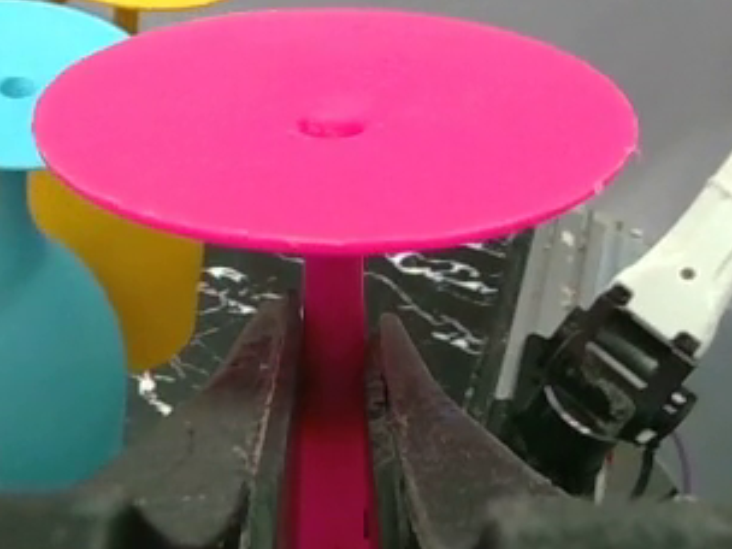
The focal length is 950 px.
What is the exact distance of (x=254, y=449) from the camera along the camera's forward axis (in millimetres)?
93

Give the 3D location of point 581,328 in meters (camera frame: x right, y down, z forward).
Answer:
(0.126, 0.031, 0.560)

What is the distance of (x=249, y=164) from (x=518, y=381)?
0.59m

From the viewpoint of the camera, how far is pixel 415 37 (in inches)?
5.63

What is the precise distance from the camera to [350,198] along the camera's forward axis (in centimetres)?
10.5

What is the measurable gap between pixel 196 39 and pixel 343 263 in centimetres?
4.2

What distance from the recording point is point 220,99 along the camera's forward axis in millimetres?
124

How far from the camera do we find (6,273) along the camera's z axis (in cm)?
27.1

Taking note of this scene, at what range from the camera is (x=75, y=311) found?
0.945ft

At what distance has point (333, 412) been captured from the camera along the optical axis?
0.428ft

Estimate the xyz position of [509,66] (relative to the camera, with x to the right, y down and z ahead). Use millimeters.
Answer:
(21, -30, 135)

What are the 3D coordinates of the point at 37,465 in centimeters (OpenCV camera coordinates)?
(-10.4, 6.0, 30.0)

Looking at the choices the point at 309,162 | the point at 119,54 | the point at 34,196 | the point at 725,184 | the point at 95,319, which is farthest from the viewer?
the point at 725,184

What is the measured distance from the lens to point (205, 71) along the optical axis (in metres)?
0.13

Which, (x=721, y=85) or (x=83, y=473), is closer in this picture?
(x=83, y=473)

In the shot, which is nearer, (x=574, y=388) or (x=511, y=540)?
(x=511, y=540)

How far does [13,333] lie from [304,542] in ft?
0.55

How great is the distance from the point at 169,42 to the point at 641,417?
46.9cm

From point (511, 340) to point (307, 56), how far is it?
0.61 metres

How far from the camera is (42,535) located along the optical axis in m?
0.04

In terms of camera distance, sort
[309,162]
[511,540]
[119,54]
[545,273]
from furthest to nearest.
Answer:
[545,273] → [119,54] → [309,162] → [511,540]

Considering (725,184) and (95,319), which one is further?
(725,184)

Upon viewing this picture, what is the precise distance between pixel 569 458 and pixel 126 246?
1.166ft
